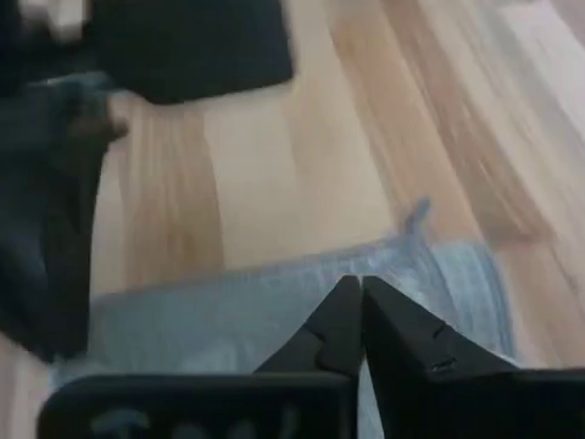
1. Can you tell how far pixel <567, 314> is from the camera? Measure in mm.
183 mm.
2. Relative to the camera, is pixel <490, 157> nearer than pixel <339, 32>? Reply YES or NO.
YES.
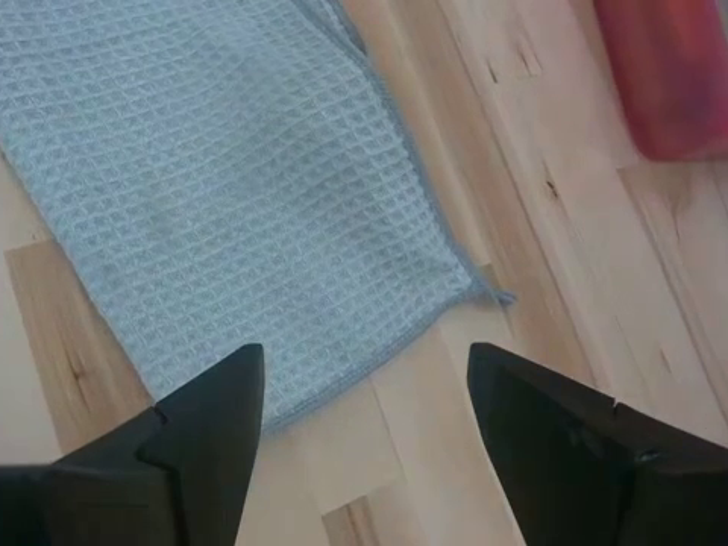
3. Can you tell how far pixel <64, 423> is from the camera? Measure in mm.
188 mm.
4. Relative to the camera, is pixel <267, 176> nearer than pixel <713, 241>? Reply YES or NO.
YES.
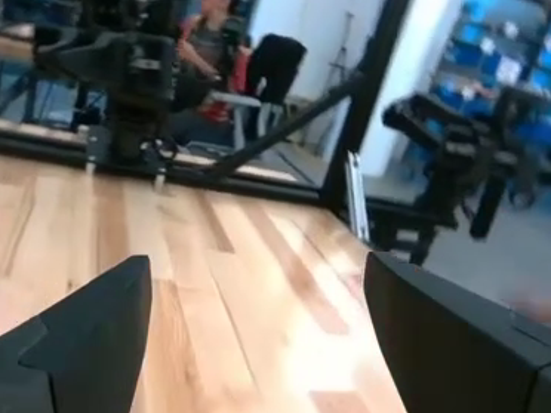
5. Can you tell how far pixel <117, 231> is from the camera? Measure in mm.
548 mm.
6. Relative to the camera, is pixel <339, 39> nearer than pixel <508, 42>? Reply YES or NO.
YES.
